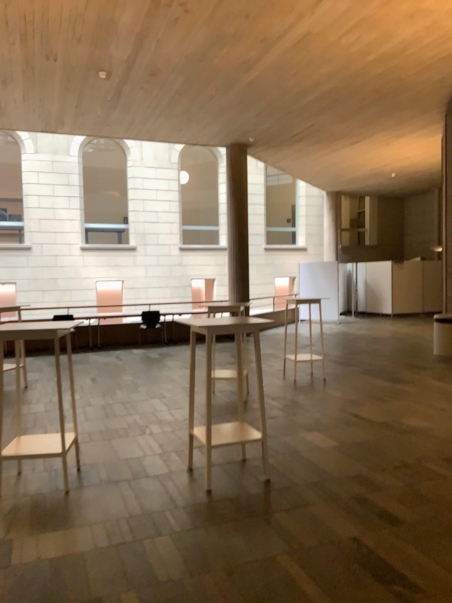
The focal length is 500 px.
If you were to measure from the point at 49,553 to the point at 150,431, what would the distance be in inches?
83.3

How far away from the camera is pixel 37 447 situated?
3633mm

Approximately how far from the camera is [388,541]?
9.23 ft

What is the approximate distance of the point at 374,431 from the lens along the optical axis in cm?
473

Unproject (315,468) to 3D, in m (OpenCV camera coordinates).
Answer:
(0.69, 1.31, 3.88)

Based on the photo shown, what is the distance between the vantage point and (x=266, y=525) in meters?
3.00

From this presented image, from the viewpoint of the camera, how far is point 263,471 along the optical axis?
3812 millimetres

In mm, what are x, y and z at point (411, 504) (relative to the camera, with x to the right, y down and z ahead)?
(1215, 1341, 3285)

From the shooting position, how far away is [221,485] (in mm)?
3580

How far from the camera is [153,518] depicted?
10.2 ft

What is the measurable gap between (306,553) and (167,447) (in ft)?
6.41

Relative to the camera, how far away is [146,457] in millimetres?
4176

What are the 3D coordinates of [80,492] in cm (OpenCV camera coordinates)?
(-103, 135, 351)

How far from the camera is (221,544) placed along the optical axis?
9.20 ft
